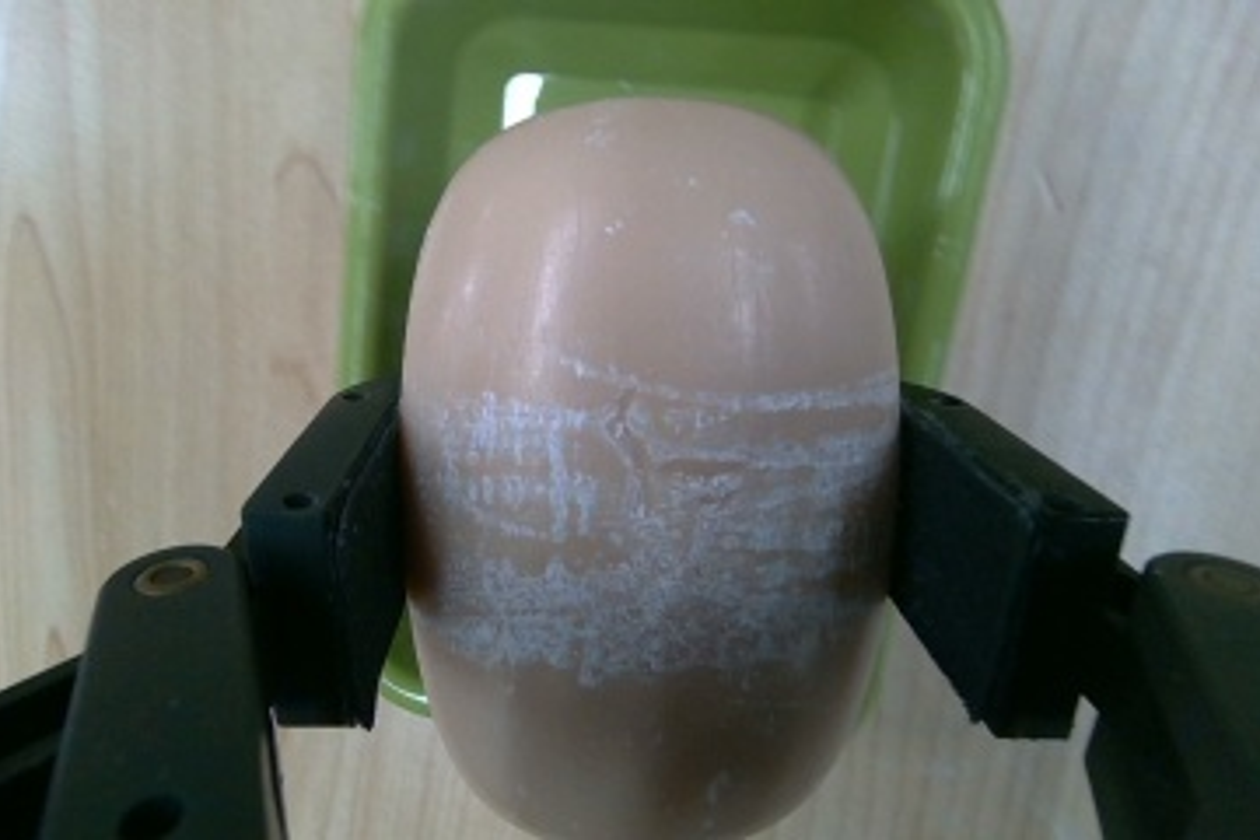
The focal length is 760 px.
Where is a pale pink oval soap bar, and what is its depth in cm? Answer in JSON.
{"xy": [649, 407], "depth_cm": 6.4}
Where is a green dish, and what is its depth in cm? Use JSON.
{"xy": [876, 71], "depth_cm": 11.2}
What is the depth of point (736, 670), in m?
0.070
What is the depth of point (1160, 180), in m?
0.129
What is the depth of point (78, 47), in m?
0.151
